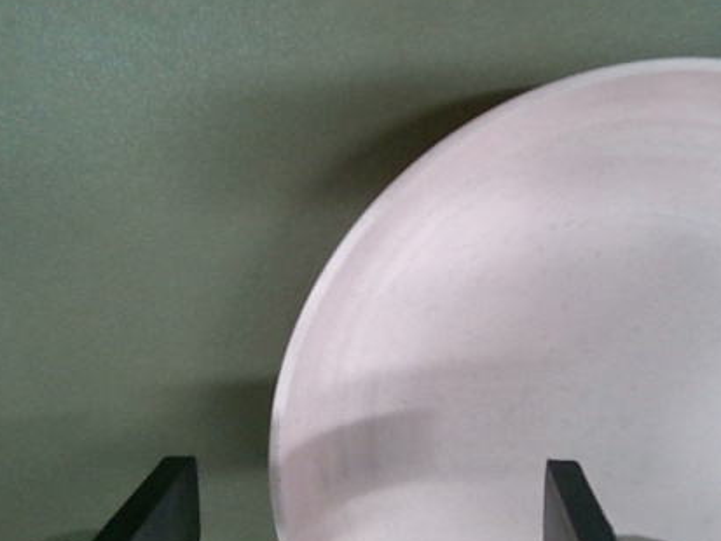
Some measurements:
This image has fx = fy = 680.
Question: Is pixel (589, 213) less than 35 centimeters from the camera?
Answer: yes

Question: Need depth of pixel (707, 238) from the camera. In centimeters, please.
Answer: It's roughly 18.2 centimeters from the lens.

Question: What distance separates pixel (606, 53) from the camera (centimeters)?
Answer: The depth is 17.1 centimeters.

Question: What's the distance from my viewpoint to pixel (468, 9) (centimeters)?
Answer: It's 16.9 centimeters away.

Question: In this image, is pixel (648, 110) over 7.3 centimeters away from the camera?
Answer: yes

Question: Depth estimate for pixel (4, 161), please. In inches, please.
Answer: 7.0 inches or so.

